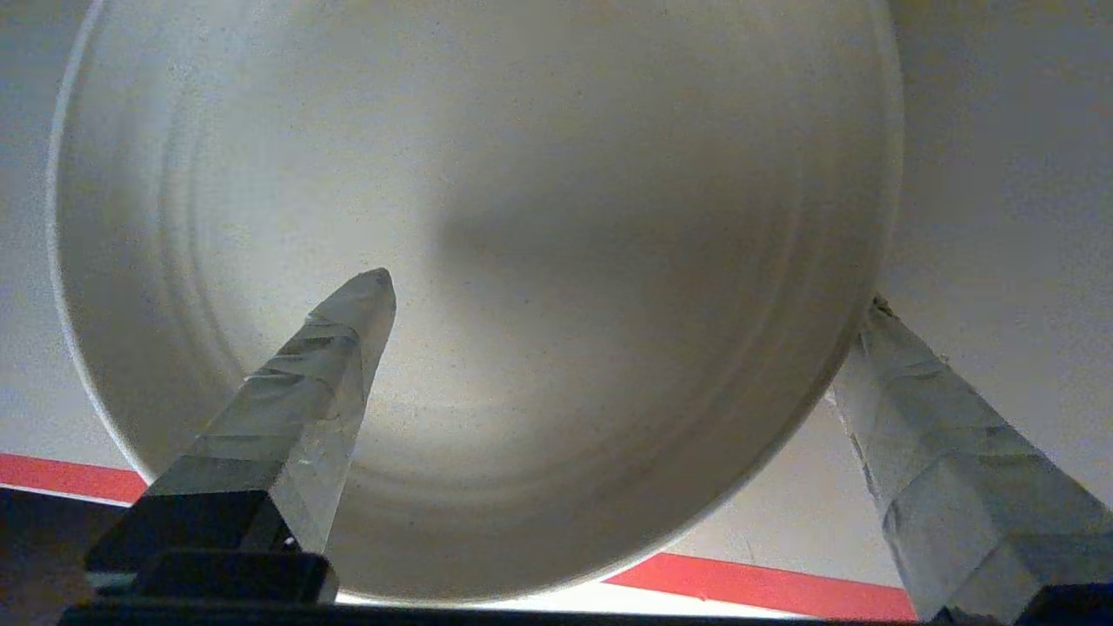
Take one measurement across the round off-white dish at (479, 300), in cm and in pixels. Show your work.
True size ≈ 18.9 cm
Edges: (64, 300), (867, 300)
Size in pixels = 867 − 64 = 803 px
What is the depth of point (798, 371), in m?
0.116
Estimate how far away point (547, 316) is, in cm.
14.4
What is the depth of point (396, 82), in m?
0.156
